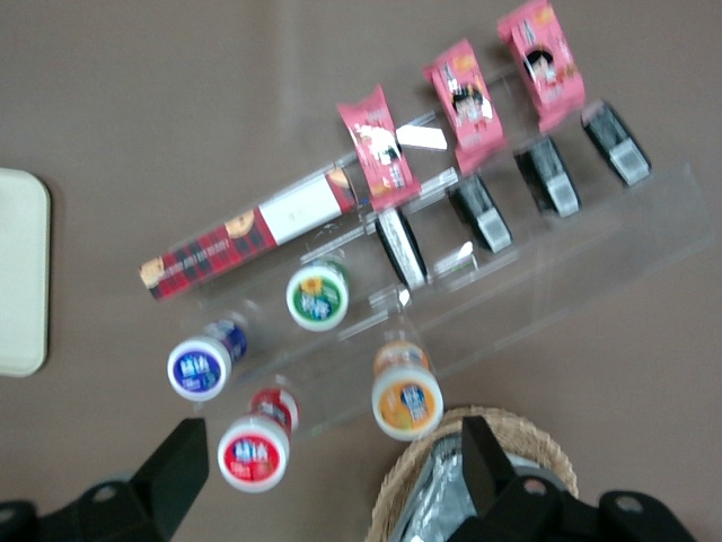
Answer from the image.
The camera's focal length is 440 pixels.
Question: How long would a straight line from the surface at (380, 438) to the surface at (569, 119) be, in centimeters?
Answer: Around 46.7 cm.

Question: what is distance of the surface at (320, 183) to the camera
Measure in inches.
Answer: Around 16.8 in.

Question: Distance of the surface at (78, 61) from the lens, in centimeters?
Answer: Around 52.6 cm.

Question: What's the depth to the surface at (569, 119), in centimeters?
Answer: Around 51.1 cm.

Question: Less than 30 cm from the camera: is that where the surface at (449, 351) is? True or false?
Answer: False.

